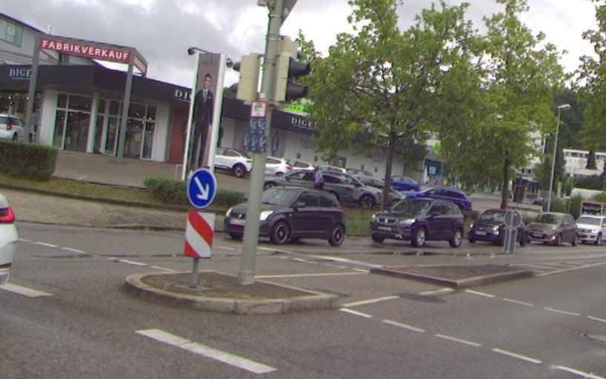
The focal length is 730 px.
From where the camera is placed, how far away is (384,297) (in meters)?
10.5

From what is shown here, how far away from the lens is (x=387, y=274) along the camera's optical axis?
13.2 m

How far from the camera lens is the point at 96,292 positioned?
833cm

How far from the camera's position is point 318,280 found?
1137cm

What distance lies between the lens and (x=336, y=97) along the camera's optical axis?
29027mm

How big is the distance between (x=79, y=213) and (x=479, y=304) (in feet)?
45.1

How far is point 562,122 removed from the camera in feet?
130

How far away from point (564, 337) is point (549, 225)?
26649mm

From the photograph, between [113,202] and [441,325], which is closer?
[441,325]

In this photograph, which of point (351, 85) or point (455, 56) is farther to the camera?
point (351, 85)

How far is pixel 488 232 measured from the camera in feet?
97.0

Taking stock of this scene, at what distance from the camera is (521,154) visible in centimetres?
3410

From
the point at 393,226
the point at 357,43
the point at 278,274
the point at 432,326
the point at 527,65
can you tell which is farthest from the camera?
the point at 527,65

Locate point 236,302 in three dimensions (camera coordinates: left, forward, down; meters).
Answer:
(0.67, 7.94, 1.14)

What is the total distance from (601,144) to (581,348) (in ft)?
51.0

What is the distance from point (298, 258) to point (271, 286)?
19.0 feet

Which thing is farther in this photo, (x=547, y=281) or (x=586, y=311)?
(x=547, y=281)

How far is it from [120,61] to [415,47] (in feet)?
56.8

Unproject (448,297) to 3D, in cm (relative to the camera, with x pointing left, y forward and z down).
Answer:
(-228, 1119, 162)

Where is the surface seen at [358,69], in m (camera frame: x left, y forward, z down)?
(-2.15, 27.53, -4.35)

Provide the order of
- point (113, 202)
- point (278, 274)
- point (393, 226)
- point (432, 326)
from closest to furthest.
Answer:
point (432, 326) < point (278, 274) < point (393, 226) < point (113, 202)

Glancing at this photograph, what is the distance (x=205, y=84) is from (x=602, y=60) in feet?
48.7

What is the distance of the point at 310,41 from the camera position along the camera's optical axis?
97.6 ft
